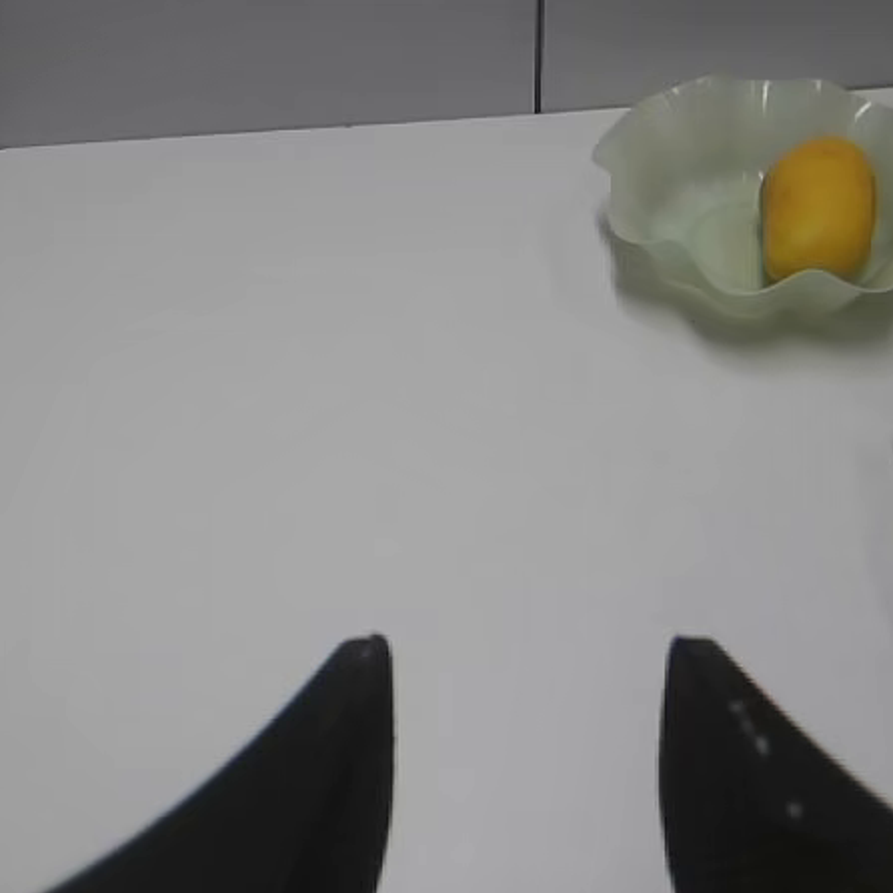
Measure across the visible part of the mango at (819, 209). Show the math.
Physical size ≈ 6.0 cm
Endpoints: (762, 212), (876, 207)
Size in pixels = sqrt((876 - 762)^2 + (212 - 207)^2) = 114 px
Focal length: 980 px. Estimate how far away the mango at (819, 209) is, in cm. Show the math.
Depth = focal length * physical size / size in pixels = 980 * 6.0 / 114 = 51.6 cm
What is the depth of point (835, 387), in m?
0.50
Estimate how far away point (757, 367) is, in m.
0.51
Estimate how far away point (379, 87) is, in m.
0.67
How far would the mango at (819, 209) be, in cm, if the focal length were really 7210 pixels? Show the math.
Depth = focal length * physical size / size in pixels = 7210 * 6.0 / 114 = 379.5 cm
